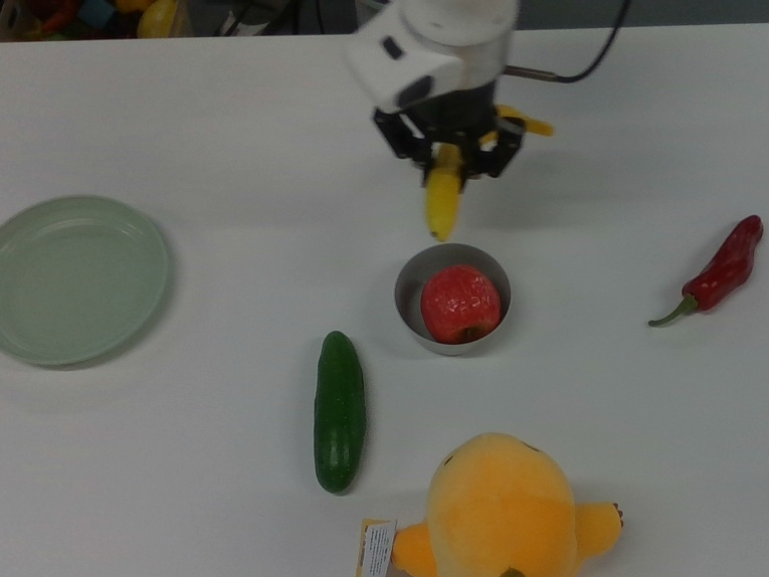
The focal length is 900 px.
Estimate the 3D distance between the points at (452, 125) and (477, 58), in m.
0.08
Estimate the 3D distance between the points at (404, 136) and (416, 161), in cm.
2.5
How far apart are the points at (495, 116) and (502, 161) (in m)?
0.04
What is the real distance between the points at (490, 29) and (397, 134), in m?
0.18
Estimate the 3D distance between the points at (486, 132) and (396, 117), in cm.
8.2
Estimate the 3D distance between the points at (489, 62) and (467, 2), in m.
0.07
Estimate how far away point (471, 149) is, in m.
0.80
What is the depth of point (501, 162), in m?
0.81
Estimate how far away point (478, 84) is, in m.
0.71
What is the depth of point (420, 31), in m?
0.65
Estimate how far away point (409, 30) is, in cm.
65.8
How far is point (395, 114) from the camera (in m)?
0.79
